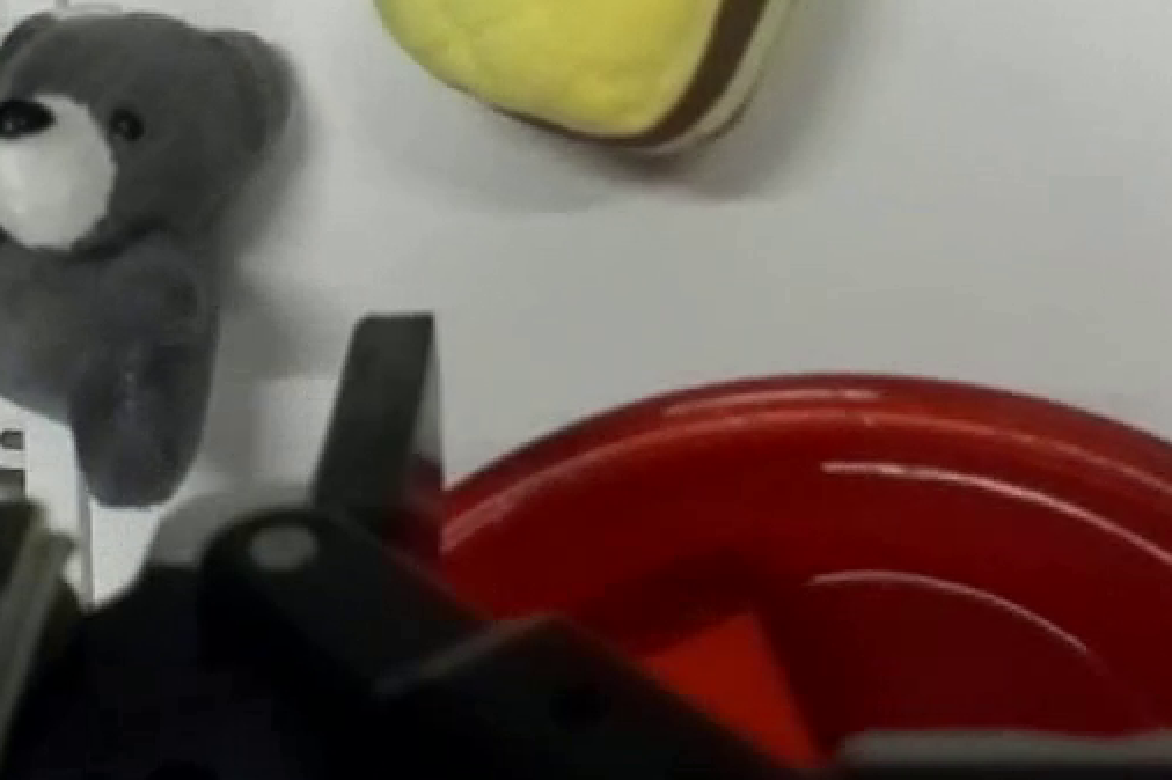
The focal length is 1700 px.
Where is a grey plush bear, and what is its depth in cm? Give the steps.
Position in the image: (105, 232)
Opposite edges: (25, 408), (134, 13)
Apparent size = sqrt((134 - 25)^2 + (408 - 13)^2) = 410 px
Real size: about 5.5 cm
Distance from the camera = focal length * real size / apparent size = 1700 * 5.5 / 410 = 22.8 cm
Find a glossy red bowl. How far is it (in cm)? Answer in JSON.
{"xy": [973, 475], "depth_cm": 18.9}
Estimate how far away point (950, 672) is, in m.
0.22
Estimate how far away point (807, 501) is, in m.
0.20
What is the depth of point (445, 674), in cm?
9.6
